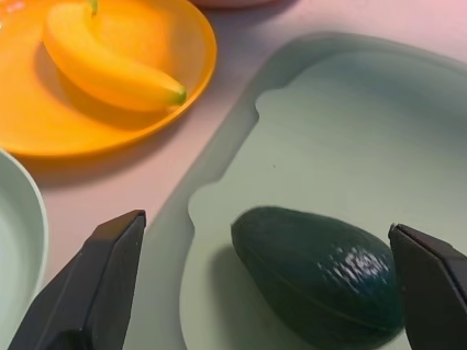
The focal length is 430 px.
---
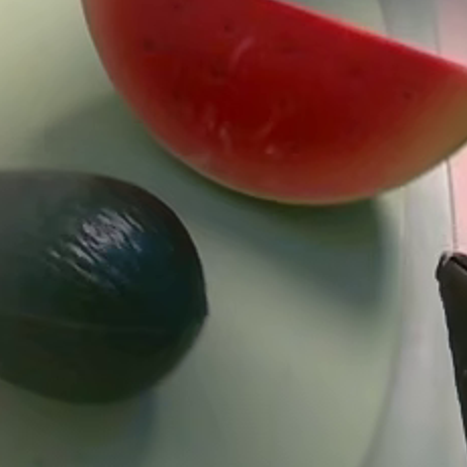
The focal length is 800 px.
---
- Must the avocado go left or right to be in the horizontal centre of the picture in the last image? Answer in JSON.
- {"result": "right"}
